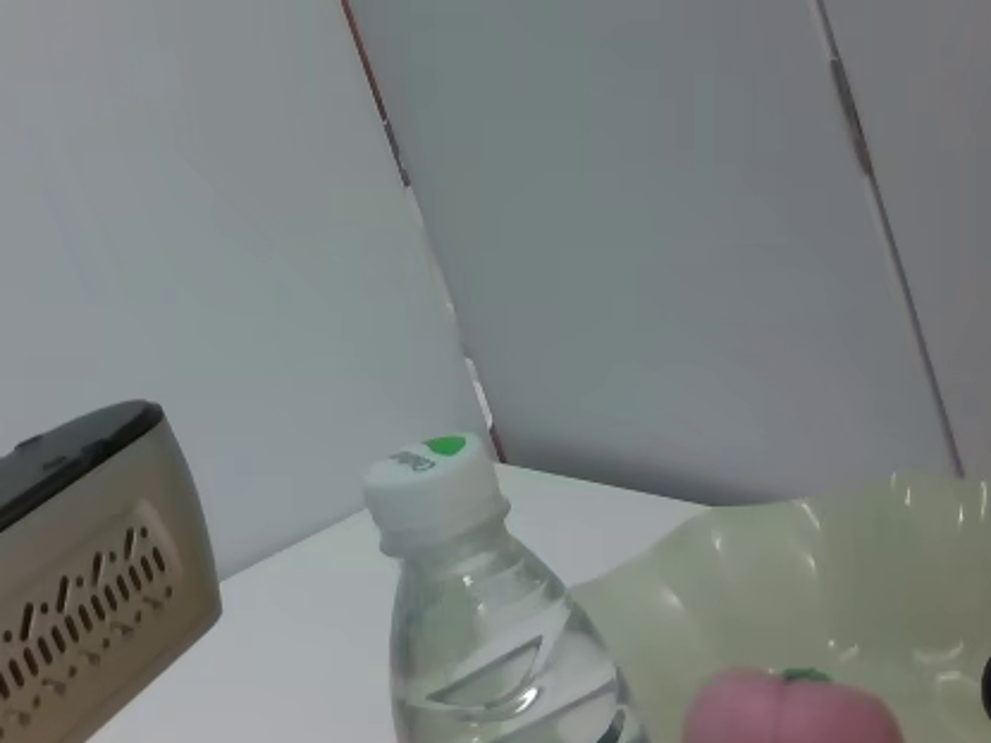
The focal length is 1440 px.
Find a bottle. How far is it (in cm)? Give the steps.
Pixel: (502, 672)
Edges: (390, 677), (596, 626)
Size in the image = sqrt((596 - 390)**2 + (677 - 626)**2) = 212 px
Physical size ~ 5.3 cm
Depth = focal length * physical size / size in the image = 1440 * 5.3 / 212 = 36.0 cm
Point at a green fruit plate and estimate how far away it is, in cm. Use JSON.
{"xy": [856, 565], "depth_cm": 54.5}
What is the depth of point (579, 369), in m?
0.832
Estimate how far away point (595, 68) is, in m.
0.708
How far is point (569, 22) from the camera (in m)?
0.711
